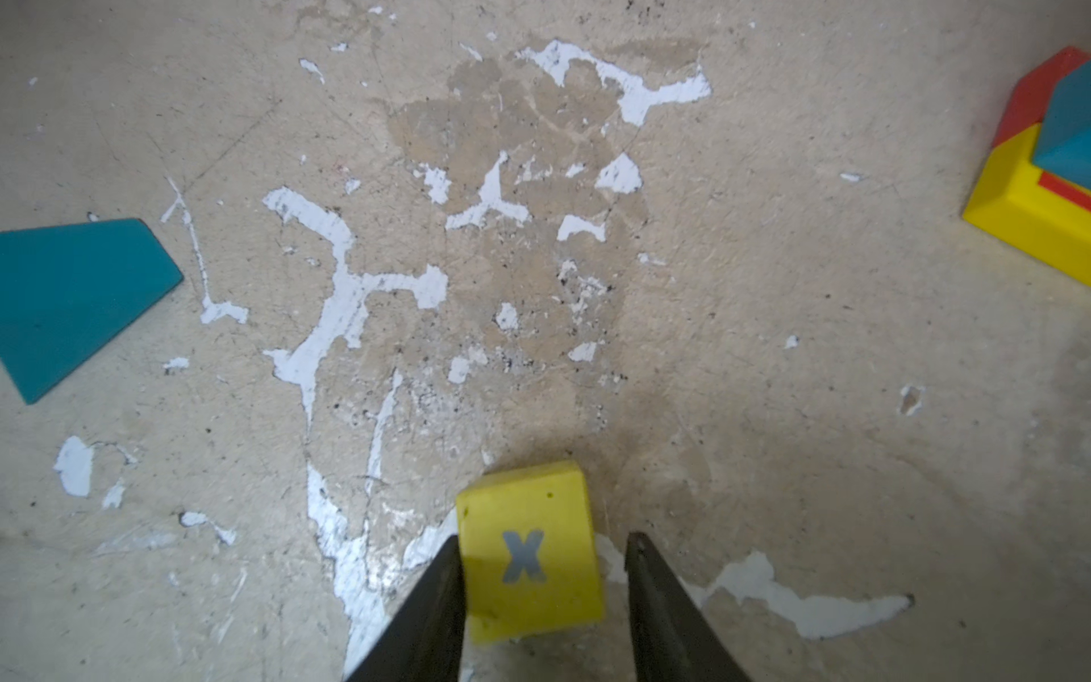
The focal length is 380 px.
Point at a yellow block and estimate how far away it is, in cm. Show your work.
Pixel: (524, 510)
Edge pixels: (462, 561), (593, 542)
Apparent size = √((593 − 462)² + (561 − 542)²) = 132 px
True size ≈ 2.9 cm
Depth = focal length × true size / apparent size = 380 × 2.9 / 132 = 8.3 cm
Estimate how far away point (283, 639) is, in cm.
10.8
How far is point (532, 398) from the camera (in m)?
0.119
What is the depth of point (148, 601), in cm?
11.1
